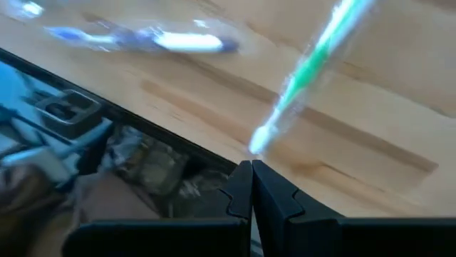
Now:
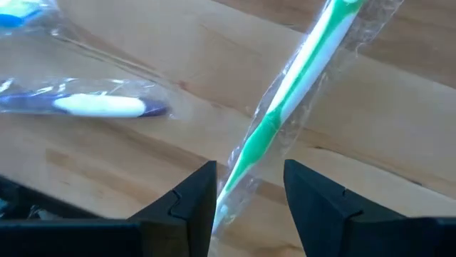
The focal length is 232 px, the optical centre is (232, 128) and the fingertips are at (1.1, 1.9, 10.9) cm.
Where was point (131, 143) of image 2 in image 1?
[207, 75]
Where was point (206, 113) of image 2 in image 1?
[268, 49]
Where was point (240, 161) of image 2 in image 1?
[290, 88]
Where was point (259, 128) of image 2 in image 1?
[308, 61]
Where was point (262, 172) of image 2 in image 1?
[306, 98]
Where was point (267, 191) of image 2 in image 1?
[309, 115]
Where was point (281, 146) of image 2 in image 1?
[325, 76]
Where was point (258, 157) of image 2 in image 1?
[306, 85]
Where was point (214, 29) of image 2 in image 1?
out of view
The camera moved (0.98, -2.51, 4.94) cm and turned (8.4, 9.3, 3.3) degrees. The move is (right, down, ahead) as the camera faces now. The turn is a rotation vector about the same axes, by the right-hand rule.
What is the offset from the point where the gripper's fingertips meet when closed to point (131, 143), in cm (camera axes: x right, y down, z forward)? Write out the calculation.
Match in image 1: (207, 75)
Lens distortion: small
With the camera's turn undone = (207, 75) rotated by (-8.4, -9.3, -3.3) degrees = (167, 111)
Parallax in x = 167 − 131 = 36 px
Pixels from centre = 167 − 232 = -65 px
Depth = (focal length × move right − pixels from centre × move ahead) ÷ parallax = (232 × 0.98 − (-65) × 4.94) ÷ 36 = (227.36 − (-321.1)) ÷ 36 = 548.46 ÷ 36 = 15.2 cm
Right of the camera = (x − centre x) × depth ÷ focal length = (131 − 232) × 15.2 ÷ 232 = -6.6 cm
Down from the camera = (y − centre y) × depth ÷ focal length = (143 − 128) × 15.2 ÷ 232 = 1.0 cm
Offset = (right, down, depth) − fingertips = (-6.6, 1.0, 15.2) − (1.1, 1.9, 10.9) = (-7.7, -0.9, 4.3) cm
Between the fingers? no
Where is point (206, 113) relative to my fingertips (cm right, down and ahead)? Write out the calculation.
Match in image 1: (268, 49)
Lens distortion: small
With the camera's turn undone = (268, 49) rotated by (-8.4, -9.3, -3.3) degrees = (226, 85)
Parallax in y = 85 − 113 = -28 px
Pixels from centre = 85 − 128 = -43 px
Depth = (focal length × move down − pixels from centre × move ahead) ÷ parallax = (232 × (-2.51) − (-43) × 4.94) ÷ (-28) = (-582.32 − (-212.42)) ÷ (-28) = -369.9 ÷ (-28) = 13.2 cm
Right of the camera = (x − centre x) × depth ÷ focal length = (206 − 232) × 13.2 ÷ 232 = -1.5 cm
Down from the camera = (y − centre y) × depth ÷ focal length = (113 − 128) × 13.2 ÷ 232 = -0.9 cm
Offset = (right, down, depth) − fingertips = (-1.5, -0.9, 13.2) − (1.1, 1.9, 10.9) = (-2.6, -2.8, 2.3) cm
Between the fingers? no
